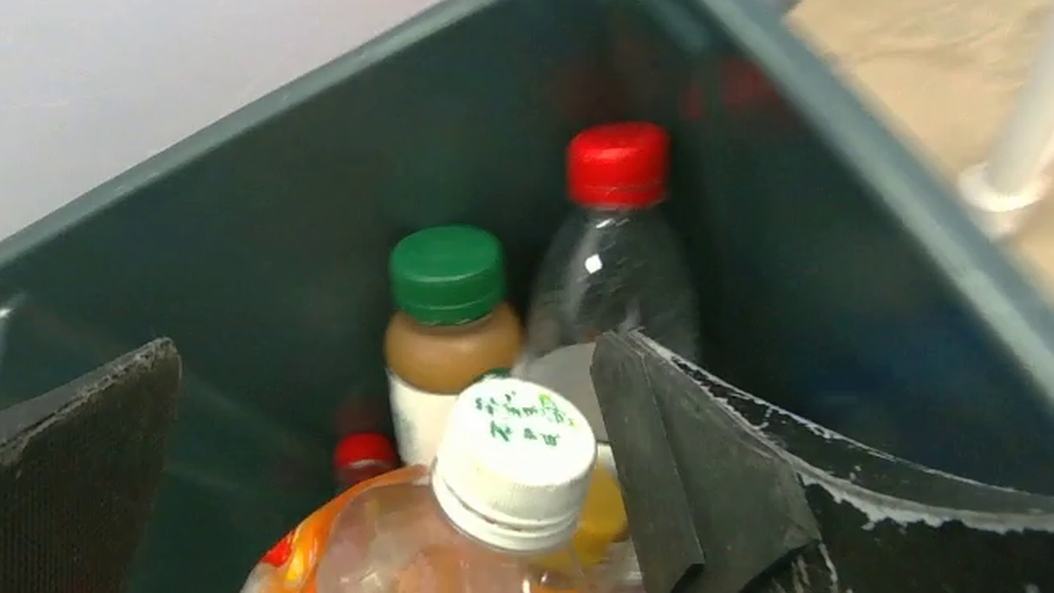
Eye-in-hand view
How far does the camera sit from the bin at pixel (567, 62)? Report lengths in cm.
Close to 22.0 cm.
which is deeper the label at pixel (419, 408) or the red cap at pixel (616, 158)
The label, by depth.
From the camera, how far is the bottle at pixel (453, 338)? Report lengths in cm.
I'd estimate 25.1 cm.
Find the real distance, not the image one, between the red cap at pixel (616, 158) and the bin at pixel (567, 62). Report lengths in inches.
It's about 1.4 in.
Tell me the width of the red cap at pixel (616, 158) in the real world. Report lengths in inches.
1.2 in wide.
